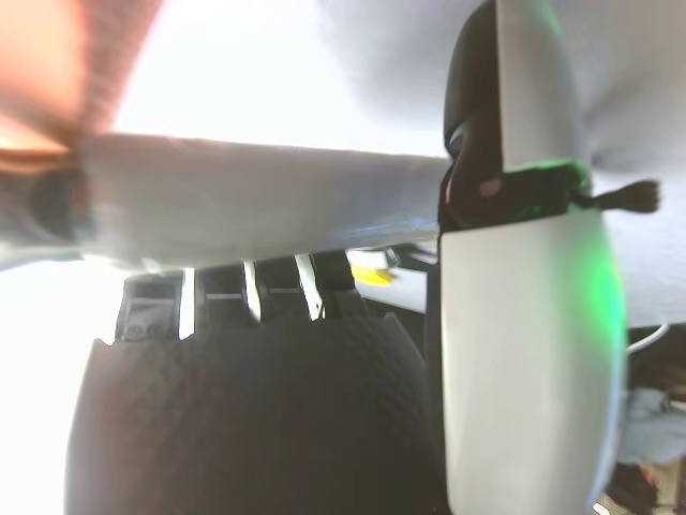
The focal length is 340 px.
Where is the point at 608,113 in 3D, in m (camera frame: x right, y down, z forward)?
(0.107, -0.063, 0.134)

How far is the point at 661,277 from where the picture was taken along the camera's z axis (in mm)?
261

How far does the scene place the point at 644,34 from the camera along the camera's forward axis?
4.02 inches

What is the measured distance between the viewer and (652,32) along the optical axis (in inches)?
3.96

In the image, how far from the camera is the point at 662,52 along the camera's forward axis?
105 mm

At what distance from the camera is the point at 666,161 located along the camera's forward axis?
5.80 inches

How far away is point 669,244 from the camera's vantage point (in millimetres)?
213

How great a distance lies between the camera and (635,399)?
1320 mm

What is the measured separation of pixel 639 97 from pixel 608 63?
2.1 centimetres

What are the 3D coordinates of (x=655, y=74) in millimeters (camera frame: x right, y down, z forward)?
(108, -68, 113)

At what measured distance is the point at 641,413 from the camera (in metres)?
1.322

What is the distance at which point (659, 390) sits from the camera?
1284 mm

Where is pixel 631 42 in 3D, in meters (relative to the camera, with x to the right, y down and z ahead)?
(0.094, -0.074, 0.106)
